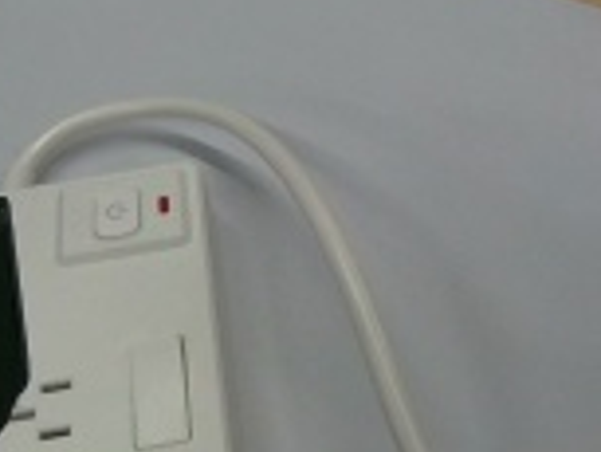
How much distance separates the camera from the rocker button at column 115, row 218, in cm? (Use not visible if it's out of view.)
About 25.2 cm

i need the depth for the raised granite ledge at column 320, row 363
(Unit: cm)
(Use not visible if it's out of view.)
not visible

How much distance separates the camera from the spot at column 481, row 84, in cm?
About 31.1 cm

Camera distance of the spot at column 571, row 261, in cm?
About 26.2 cm

